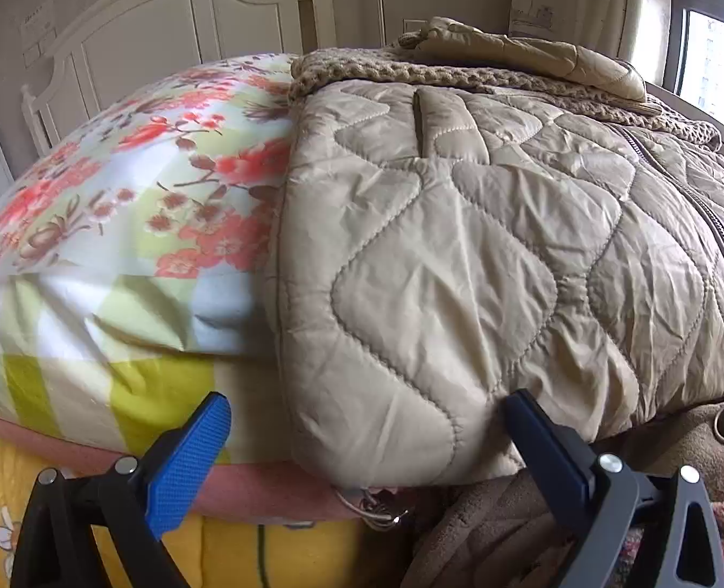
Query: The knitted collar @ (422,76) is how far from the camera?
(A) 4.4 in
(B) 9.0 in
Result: B
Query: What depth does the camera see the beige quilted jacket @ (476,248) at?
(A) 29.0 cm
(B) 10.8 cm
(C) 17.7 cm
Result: B
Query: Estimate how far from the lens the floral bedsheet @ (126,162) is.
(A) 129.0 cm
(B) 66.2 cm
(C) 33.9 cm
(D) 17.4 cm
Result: D
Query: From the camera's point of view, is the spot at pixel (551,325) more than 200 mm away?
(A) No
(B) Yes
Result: A
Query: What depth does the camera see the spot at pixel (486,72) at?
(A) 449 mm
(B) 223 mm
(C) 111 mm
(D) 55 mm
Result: B
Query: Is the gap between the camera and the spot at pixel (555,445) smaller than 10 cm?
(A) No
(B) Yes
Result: B
